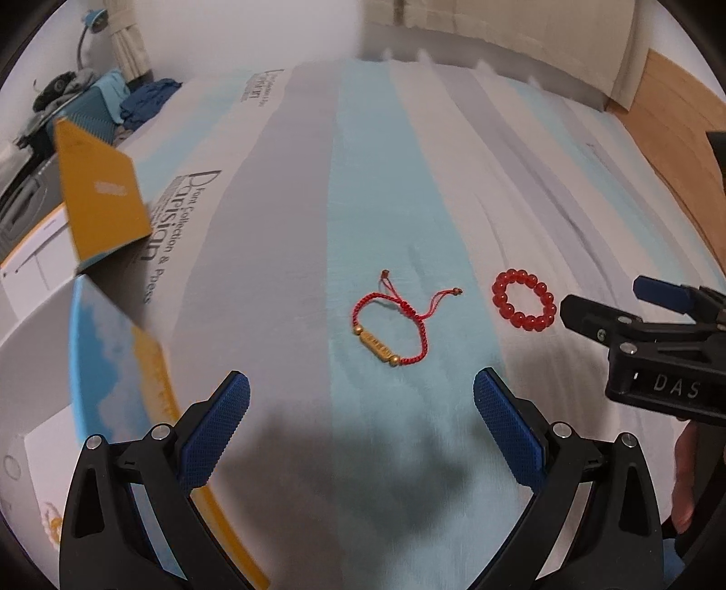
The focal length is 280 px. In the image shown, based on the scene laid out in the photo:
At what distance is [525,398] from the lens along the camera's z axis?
0.642 ft

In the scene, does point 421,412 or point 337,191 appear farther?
point 337,191

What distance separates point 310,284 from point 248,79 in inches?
31.98

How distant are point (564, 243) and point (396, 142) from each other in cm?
31.0

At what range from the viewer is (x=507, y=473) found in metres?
0.165

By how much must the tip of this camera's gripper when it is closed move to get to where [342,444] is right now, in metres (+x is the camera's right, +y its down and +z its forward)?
(-0.013, 0.070, 0.049)

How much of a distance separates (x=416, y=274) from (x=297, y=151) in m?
0.295

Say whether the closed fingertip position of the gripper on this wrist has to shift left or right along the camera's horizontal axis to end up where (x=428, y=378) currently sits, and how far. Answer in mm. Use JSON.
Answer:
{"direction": "right", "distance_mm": 52}

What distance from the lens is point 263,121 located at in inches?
18.95

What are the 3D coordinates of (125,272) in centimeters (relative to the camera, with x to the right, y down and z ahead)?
(-29.5, -3.2, 25.7)

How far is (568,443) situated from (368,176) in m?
0.367

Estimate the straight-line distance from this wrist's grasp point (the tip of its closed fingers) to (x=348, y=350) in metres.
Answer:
0.088

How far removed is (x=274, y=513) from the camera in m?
0.148

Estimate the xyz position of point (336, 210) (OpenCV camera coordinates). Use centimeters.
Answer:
(-2.8, -10.2, 31.2)

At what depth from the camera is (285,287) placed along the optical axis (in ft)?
0.821

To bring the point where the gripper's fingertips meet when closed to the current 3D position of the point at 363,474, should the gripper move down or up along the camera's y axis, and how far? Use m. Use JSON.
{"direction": "down", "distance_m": 0.089}

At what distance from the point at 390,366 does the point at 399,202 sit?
0.674 feet

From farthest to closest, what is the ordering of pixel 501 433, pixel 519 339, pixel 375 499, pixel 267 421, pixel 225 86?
pixel 225 86 > pixel 519 339 > pixel 267 421 > pixel 375 499 > pixel 501 433

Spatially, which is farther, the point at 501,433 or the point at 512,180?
the point at 512,180

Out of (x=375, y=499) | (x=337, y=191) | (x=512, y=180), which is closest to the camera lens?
(x=375, y=499)

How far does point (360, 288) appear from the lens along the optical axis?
250 millimetres

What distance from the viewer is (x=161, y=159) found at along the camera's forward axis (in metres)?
0.426

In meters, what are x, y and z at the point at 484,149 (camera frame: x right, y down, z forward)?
(0.229, -0.275, 0.426)

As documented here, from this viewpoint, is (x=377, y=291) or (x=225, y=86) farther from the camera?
(x=225, y=86)

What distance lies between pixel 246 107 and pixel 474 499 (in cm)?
83.0

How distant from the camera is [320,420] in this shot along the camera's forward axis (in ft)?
0.618

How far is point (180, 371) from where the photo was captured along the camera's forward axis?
0.200 metres
